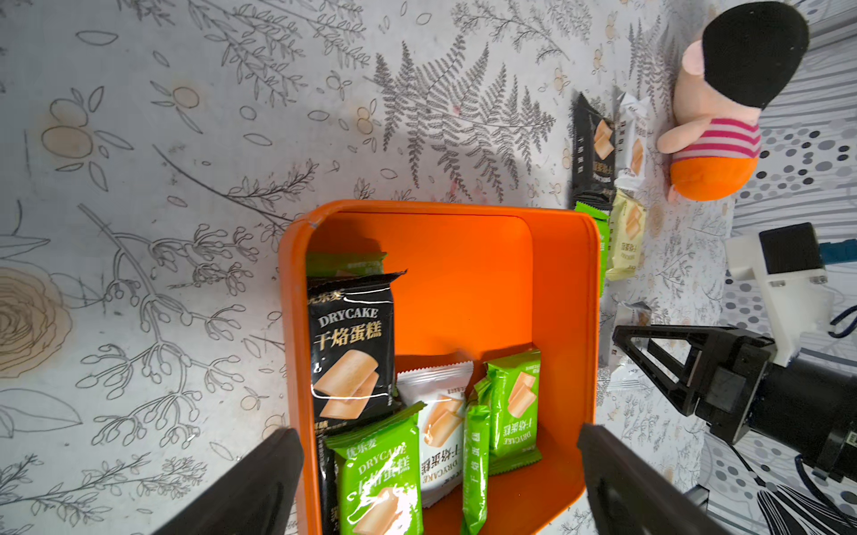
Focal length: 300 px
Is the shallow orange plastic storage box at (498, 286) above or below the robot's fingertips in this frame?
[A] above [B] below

A

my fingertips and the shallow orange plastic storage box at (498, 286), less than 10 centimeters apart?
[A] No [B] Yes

A

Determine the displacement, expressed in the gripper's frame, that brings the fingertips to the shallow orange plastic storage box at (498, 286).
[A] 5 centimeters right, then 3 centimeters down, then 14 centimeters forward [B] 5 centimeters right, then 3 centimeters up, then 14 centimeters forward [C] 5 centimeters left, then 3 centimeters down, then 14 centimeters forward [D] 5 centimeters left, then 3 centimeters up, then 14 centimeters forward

A

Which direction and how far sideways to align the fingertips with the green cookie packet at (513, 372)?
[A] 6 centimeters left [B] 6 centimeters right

B

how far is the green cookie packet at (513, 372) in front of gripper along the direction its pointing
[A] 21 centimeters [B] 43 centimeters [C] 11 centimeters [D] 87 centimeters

C

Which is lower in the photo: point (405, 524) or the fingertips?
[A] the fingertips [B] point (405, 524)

B

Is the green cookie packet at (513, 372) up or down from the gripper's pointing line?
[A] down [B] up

A

